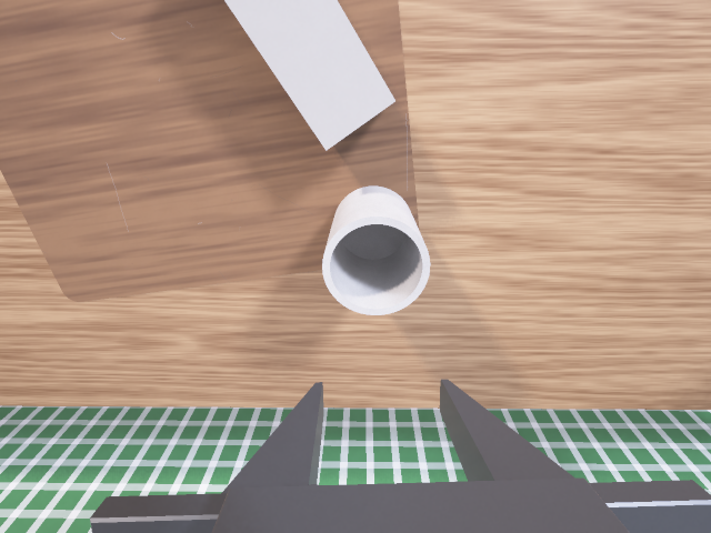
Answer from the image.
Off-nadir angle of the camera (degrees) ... 23°
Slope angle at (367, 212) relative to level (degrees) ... 89°
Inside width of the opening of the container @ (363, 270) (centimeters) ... 4.8 cm
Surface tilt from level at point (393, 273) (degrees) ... 90°
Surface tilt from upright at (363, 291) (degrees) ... 0°
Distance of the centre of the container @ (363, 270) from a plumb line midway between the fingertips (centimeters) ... 0.8 cm
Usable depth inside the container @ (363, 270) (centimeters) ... 7.0 cm
